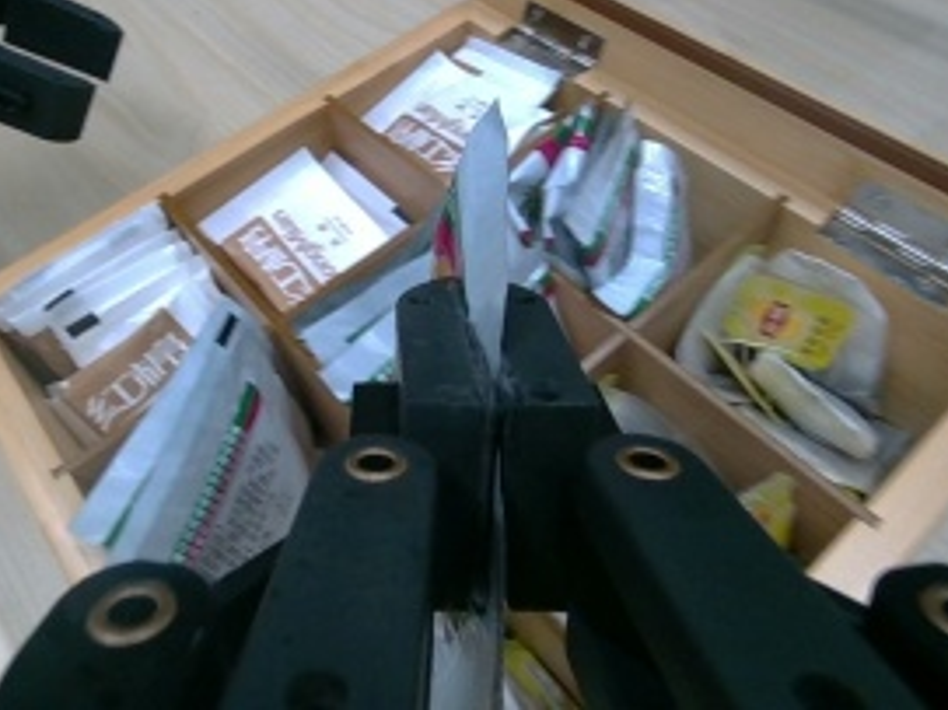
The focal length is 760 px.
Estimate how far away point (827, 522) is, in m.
0.178
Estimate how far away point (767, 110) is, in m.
0.235
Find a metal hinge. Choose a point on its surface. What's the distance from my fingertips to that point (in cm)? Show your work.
Where the fingertips would meet: pixel (457, 334), depth ≈ 11.2 cm
Metal hinge: pixel (925, 253), depth ≈ 21.1 cm
Forward = object depth - fingertip depth = 21.1 - 11.2 = 9.9 cm
Right of the fingertips ≈ 13.9 cm
Down from the fingertips ≈ -1.7 cm
Distance = √(forward² + right² + down²) = √(9.9² + 13.9² + (-1.7)²) = 17.1 cm
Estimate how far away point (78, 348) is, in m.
0.244
